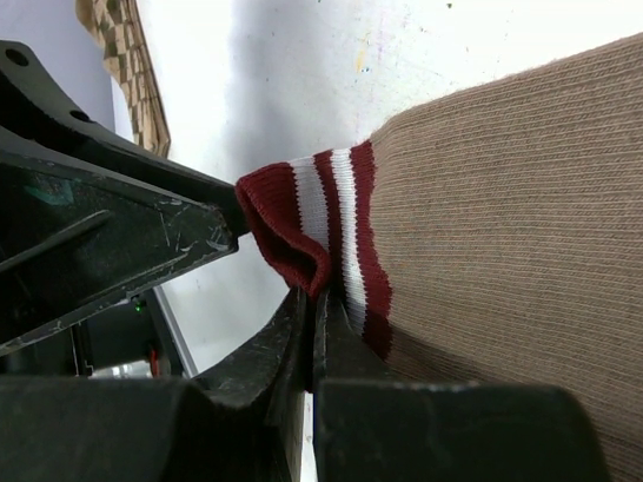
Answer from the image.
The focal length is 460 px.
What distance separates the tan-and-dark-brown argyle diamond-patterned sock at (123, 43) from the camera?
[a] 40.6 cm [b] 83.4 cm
[a] 40.6 cm
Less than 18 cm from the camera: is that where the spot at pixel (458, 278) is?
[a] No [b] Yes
[b] Yes
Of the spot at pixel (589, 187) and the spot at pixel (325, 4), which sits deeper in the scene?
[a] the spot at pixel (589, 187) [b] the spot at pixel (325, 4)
[b] the spot at pixel (325, 4)
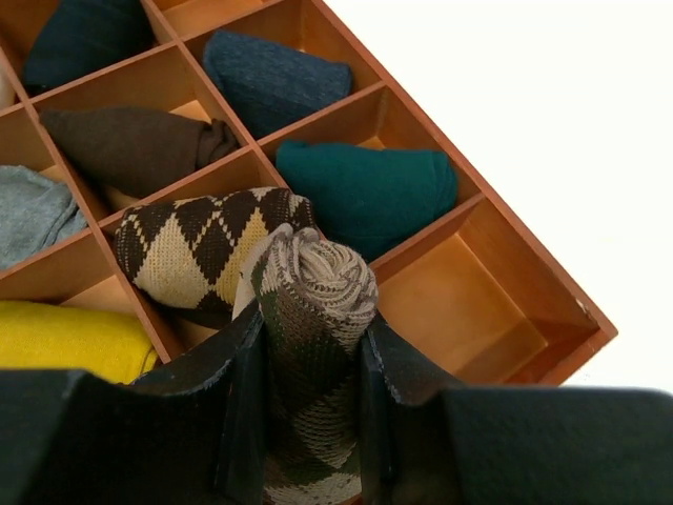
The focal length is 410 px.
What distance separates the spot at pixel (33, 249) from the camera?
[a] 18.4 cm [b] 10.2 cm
[a] 18.4 cm
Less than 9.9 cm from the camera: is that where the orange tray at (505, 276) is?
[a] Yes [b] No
[b] No
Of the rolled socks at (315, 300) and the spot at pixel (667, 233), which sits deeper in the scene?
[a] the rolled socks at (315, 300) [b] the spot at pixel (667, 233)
[b] the spot at pixel (667, 233)
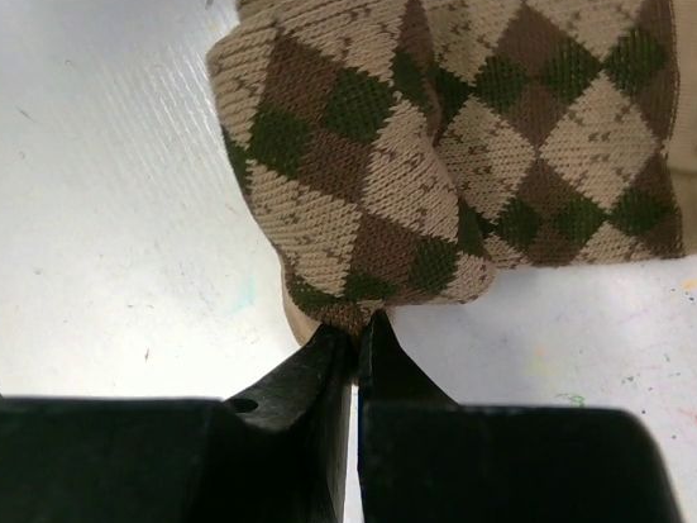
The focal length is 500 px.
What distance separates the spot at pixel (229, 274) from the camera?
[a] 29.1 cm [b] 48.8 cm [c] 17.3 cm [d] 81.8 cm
[c] 17.3 cm
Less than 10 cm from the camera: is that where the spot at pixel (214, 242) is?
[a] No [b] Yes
[a] No
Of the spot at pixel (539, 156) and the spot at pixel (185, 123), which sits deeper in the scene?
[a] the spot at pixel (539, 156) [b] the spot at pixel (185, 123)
[b] the spot at pixel (185, 123)
